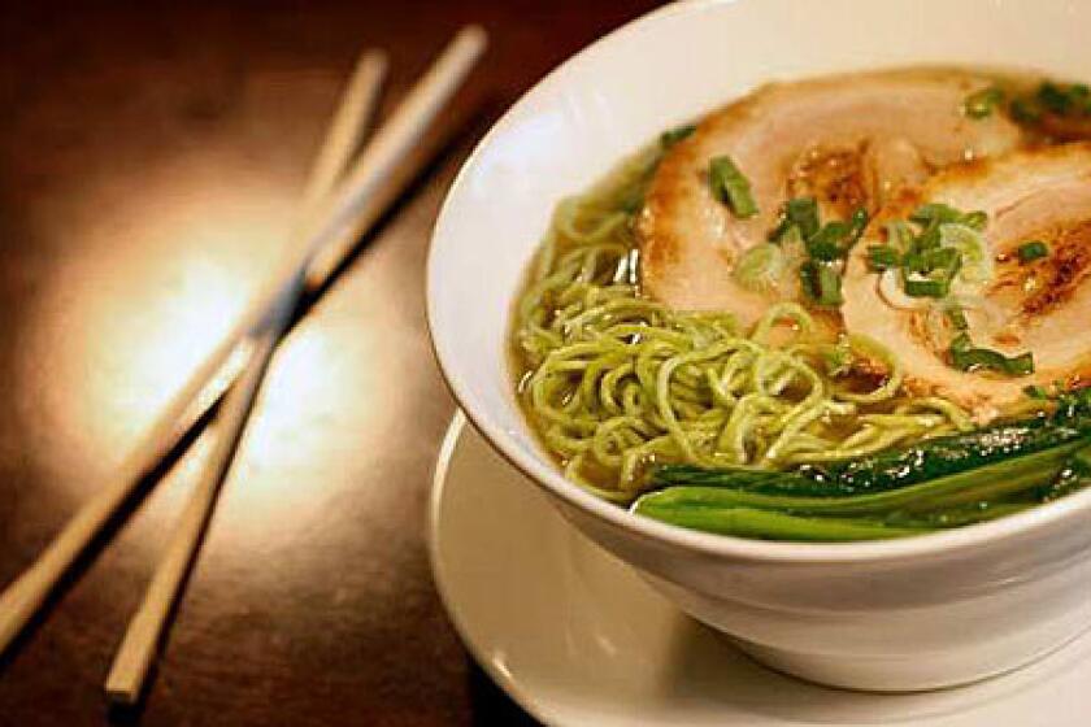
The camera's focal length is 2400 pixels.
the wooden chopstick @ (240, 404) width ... 0.3 inches
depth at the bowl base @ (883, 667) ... 18.5 inches
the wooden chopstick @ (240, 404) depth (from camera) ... 24.8 inches
